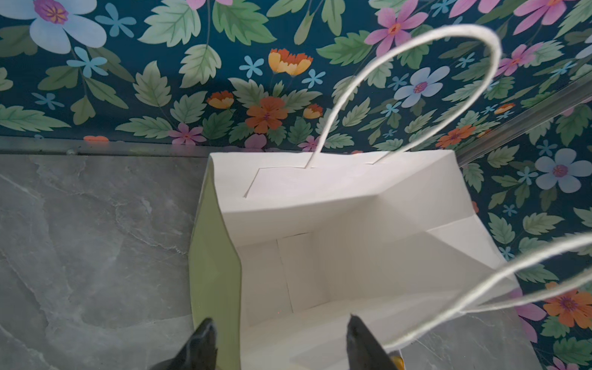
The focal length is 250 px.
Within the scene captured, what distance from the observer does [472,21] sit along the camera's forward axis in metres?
0.35

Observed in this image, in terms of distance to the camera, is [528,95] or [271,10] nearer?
[271,10]

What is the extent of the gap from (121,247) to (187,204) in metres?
0.10

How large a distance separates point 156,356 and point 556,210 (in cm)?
80.4

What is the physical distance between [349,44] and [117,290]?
1.374 feet

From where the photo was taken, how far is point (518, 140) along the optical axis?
636 mm

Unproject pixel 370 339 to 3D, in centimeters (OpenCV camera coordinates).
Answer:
(2.3, 4.5, 8.0)

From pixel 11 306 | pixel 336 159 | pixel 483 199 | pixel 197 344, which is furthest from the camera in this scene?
pixel 483 199

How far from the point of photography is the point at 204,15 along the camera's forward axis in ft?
0.87

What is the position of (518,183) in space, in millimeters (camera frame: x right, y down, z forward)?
(537, -2, 638)

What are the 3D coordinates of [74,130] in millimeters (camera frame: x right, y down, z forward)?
(-322, -74, 349)

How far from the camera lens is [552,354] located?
1.926 ft

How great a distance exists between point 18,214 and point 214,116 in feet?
0.89

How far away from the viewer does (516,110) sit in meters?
0.59

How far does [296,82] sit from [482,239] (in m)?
0.29

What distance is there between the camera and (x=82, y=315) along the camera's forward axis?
0.918 ft

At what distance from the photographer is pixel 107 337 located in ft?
0.92

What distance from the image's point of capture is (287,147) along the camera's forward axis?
0.51 meters

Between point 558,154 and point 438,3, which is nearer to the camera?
point 438,3

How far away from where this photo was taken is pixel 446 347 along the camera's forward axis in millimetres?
473

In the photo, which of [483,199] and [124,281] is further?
[483,199]

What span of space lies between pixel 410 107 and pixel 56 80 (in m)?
0.54

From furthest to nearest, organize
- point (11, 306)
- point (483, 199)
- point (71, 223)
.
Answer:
1. point (483, 199)
2. point (71, 223)
3. point (11, 306)
